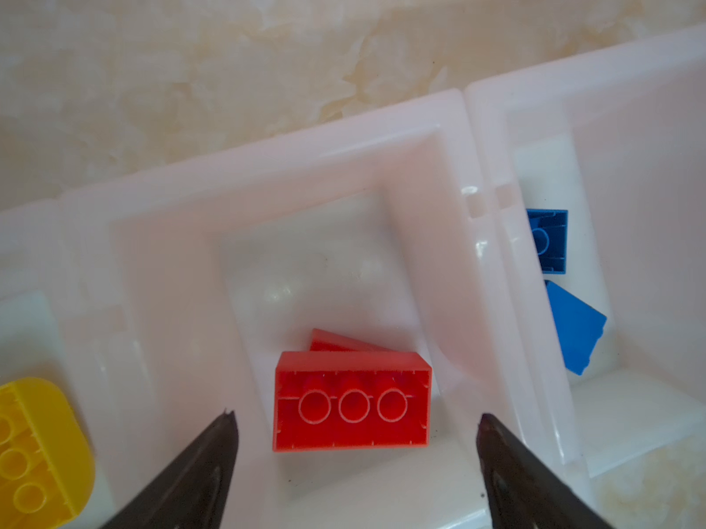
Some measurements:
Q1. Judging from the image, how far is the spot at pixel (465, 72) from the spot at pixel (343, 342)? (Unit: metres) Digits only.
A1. 0.16

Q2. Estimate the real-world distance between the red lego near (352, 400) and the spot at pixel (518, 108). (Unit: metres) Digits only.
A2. 0.12

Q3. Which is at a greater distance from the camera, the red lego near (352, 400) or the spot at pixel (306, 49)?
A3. spot at pixel (306, 49)

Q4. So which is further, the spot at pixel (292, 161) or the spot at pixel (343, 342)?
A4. spot at pixel (343, 342)

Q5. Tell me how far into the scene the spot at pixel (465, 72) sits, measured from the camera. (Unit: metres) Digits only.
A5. 0.17

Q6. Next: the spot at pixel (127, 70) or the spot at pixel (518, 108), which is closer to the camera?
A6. spot at pixel (518, 108)

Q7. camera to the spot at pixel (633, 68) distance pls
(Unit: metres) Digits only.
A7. 0.10

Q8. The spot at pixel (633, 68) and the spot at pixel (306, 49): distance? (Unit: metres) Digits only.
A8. 0.15

